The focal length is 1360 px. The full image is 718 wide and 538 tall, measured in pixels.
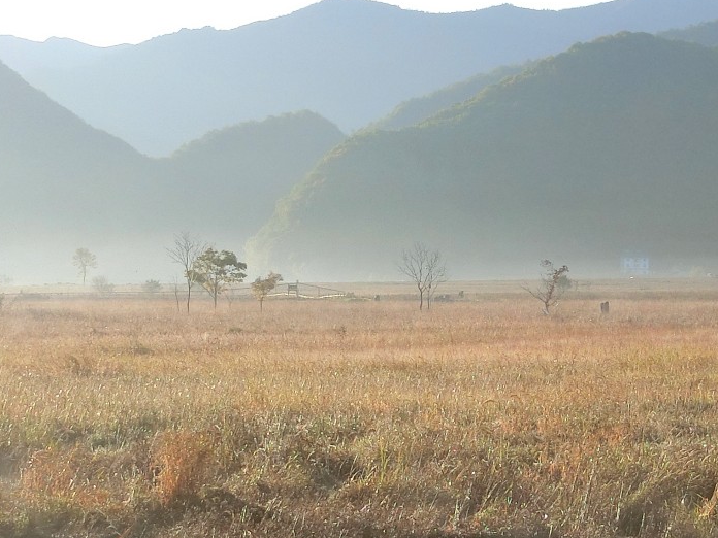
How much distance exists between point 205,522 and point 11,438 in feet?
22.9

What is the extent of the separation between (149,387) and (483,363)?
29.8 ft

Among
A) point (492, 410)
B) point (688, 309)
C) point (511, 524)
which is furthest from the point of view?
point (688, 309)

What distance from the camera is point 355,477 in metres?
16.5

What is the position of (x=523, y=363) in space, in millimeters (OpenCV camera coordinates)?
(4019, 2315, 32999)

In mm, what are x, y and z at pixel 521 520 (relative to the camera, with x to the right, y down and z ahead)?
(1670, 2603, 13878)

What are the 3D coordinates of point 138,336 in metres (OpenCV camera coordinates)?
(-7.75, 2.47, 50.94)

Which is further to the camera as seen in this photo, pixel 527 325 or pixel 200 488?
pixel 527 325

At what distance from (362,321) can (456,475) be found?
159 ft

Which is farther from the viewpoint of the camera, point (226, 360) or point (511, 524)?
point (226, 360)

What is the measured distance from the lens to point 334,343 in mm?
45052

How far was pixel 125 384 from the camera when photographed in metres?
28.5

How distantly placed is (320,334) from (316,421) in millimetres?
30071

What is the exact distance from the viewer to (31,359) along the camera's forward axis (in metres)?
37.0

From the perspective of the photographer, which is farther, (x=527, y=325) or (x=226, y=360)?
(x=527, y=325)

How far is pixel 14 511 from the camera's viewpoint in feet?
48.7

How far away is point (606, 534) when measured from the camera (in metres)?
13.2

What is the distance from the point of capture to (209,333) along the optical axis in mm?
53121

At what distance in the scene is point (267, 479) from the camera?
16144 mm

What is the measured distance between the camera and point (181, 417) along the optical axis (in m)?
21.5

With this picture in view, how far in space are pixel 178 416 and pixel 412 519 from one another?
27.9 ft

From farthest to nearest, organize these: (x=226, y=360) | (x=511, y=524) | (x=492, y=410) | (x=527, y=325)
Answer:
(x=527, y=325), (x=226, y=360), (x=492, y=410), (x=511, y=524)

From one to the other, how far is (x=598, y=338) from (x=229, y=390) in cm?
2058
